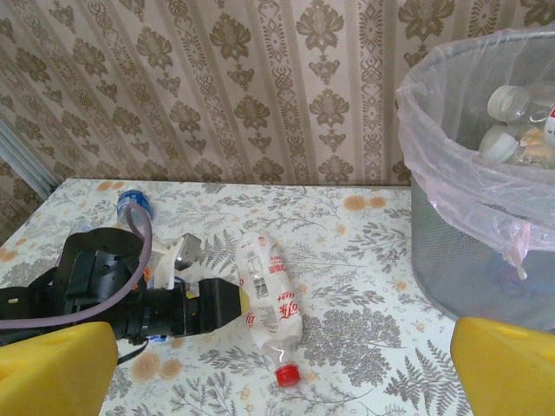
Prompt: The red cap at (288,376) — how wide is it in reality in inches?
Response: Just about 1.1 in.

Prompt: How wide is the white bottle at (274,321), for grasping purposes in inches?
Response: Around 2.9 in across.

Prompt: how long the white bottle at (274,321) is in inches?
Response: Roughly 9.2 in.

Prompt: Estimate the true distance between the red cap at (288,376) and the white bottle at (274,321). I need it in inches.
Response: Around 3.2 in, point to point.

